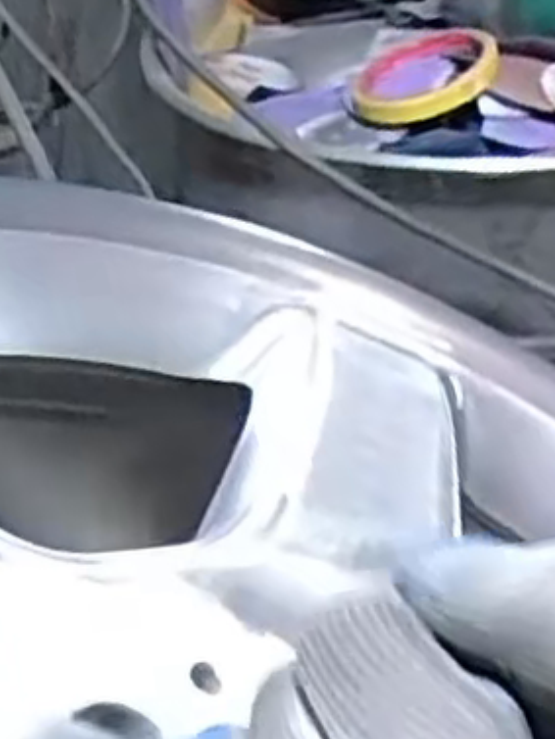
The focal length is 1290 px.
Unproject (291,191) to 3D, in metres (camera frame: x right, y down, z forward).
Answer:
(0.008, -0.112, 0.813)

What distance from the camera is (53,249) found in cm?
44.1

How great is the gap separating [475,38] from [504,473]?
1.255 feet

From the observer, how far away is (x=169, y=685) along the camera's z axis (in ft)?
1.074

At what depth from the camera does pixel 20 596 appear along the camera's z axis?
32.3 cm

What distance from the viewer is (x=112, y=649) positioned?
1.067 feet

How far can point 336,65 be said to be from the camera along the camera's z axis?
3.108ft

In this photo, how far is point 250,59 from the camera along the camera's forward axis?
92.0 cm

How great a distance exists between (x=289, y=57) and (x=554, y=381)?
52.9cm

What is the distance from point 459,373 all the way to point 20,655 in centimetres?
22.6

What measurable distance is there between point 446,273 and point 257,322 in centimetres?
31.8

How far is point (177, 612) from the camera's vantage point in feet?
1.130

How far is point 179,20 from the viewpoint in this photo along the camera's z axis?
3.148ft

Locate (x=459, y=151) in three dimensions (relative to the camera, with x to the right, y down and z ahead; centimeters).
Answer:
(10.2, -12.3, 73.9)

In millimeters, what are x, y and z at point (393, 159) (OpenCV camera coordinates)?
(65, -119, 741)

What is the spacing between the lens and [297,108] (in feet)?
2.712
